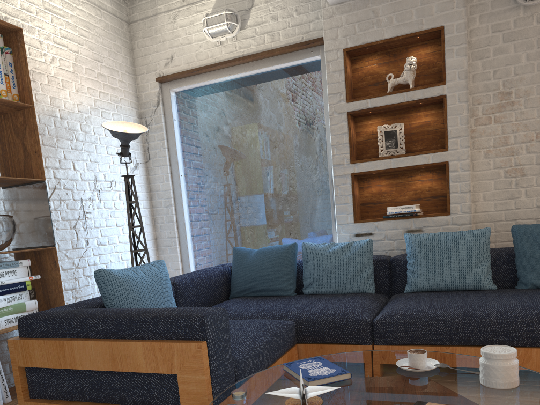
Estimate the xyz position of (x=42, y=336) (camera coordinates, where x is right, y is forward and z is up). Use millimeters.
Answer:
(-1028, 2030, -594)

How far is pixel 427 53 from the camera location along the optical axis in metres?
3.59

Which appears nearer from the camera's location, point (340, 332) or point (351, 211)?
point (340, 332)

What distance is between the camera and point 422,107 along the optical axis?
11.8 feet

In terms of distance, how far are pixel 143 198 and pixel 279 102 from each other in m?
1.49

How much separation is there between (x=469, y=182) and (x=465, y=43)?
903 millimetres

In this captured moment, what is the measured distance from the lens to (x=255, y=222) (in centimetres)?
419

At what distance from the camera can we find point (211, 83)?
14.3ft

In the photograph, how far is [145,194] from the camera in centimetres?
442

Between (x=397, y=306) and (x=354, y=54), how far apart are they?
6.56 ft

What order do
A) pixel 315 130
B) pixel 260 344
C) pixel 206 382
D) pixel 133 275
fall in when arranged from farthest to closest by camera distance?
pixel 315 130 > pixel 133 275 > pixel 260 344 > pixel 206 382

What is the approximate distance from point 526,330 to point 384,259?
116 cm

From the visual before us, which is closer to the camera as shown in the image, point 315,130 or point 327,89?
point 327,89

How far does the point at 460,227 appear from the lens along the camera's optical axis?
10.9ft

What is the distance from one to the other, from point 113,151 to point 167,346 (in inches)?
107

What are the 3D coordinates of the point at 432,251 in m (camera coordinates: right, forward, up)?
(1.04, 2.98, -0.31)

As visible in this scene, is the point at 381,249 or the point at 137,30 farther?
the point at 137,30

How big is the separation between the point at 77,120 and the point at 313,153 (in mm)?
1870

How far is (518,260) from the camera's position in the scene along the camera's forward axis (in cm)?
281

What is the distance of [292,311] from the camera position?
275cm

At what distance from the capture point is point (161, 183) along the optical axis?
4.45 m

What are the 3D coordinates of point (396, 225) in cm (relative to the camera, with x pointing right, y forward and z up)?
(93, 347, -17)

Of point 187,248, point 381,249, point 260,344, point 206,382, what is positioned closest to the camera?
point 206,382
